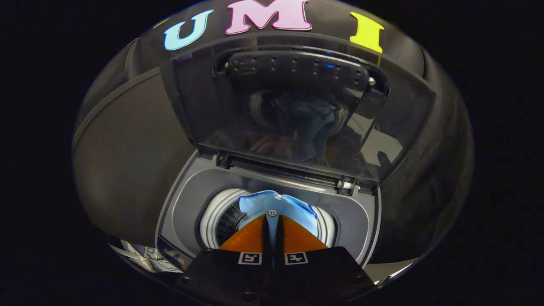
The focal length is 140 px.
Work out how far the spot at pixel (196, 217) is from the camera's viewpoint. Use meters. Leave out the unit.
0.212

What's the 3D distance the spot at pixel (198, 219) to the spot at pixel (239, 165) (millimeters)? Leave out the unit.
160

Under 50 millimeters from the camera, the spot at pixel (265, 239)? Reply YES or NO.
NO.

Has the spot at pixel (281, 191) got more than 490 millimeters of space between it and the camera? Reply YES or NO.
NO.

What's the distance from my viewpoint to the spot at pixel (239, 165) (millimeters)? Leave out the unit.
248

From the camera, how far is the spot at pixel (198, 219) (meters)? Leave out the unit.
0.217

